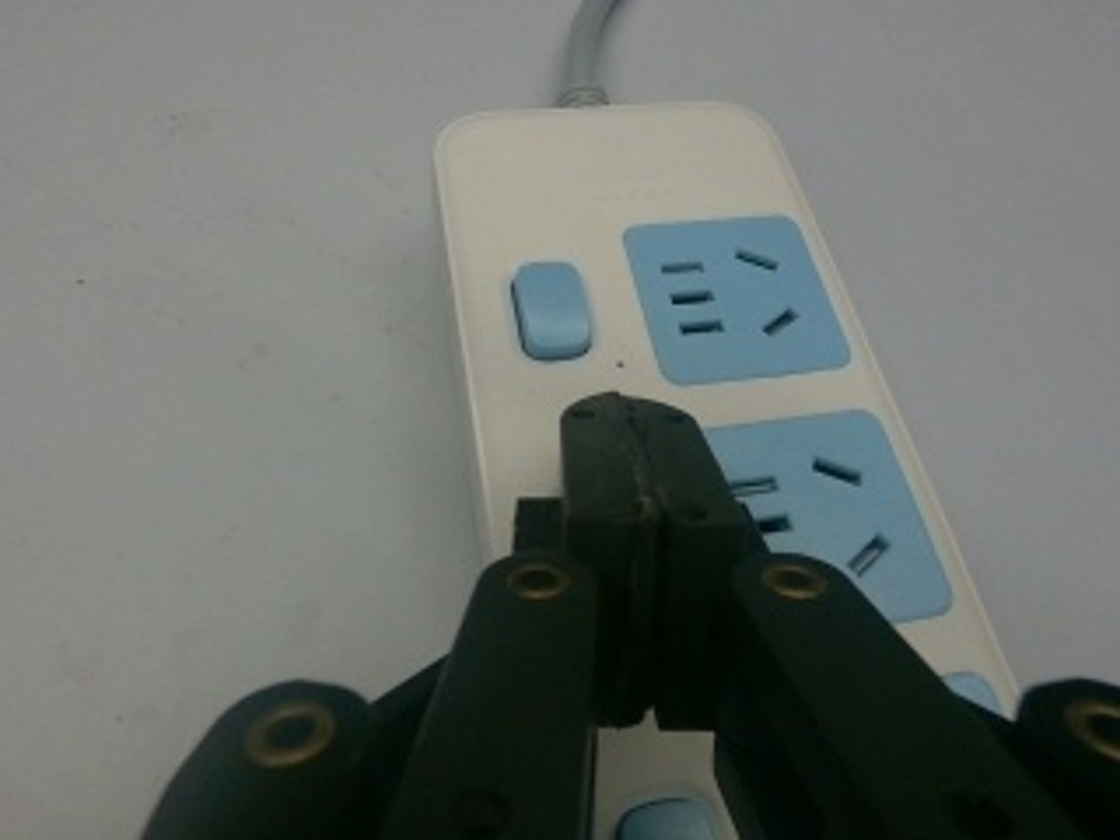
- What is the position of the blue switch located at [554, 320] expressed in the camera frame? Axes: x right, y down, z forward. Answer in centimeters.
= (0.0, -1.6, 12.5)
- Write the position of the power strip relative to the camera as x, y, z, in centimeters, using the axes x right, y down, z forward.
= (1.6, -2.5, 13.3)
